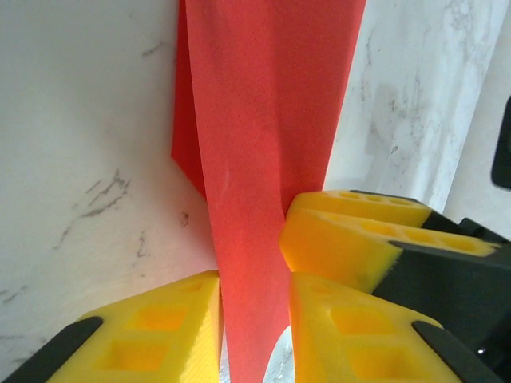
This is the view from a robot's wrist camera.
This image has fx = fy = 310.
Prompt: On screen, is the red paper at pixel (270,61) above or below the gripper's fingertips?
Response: above

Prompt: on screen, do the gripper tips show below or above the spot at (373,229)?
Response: below

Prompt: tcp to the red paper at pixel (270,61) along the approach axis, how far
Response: 1.8 inches

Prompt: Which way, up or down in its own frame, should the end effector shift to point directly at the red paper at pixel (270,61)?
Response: up

